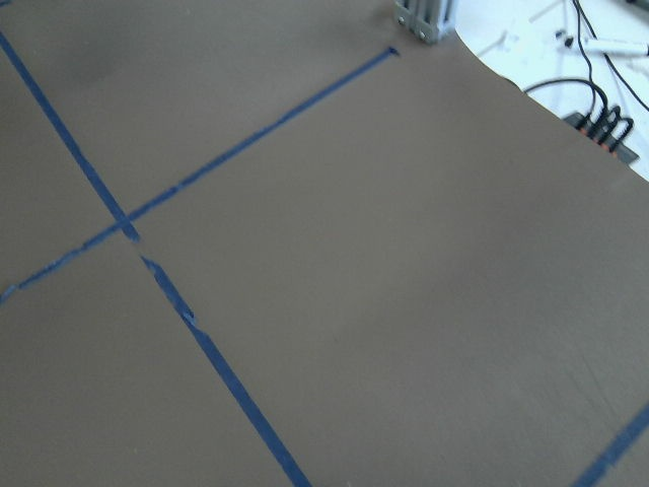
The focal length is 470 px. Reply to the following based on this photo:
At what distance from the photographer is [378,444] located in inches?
13.32

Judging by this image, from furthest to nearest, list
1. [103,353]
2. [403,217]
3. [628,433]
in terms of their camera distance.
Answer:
[403,217] → [103,353] → [628,433]

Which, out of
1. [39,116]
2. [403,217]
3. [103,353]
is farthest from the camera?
[39,116]

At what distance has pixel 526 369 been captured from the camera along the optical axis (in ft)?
1.18

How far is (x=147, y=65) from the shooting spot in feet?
1.76

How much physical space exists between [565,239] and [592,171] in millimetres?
83

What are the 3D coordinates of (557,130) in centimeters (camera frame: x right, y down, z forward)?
(22.9, -11.1, 46.5)

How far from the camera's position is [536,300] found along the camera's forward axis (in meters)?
0.39

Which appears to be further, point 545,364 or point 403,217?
point 403,217

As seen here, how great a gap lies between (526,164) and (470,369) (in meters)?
0.21

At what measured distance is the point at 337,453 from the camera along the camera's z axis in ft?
1.10

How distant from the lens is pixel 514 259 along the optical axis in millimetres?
403

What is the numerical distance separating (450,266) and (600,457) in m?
0.17

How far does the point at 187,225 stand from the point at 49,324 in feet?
0.46

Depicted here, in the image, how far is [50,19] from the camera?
582 millimetres

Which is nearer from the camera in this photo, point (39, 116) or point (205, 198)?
point (205, 198)

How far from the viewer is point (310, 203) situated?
439 millimetres

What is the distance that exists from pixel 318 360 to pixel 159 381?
0.12 meters

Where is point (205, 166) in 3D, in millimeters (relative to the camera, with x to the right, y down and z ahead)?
(-119, -74, 464)

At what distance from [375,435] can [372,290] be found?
0.11m

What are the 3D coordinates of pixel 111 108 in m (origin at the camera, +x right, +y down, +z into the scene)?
(-0.232, -0.144, 0.506)

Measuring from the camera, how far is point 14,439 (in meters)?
0.35

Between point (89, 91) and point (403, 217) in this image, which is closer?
point (403, 217)
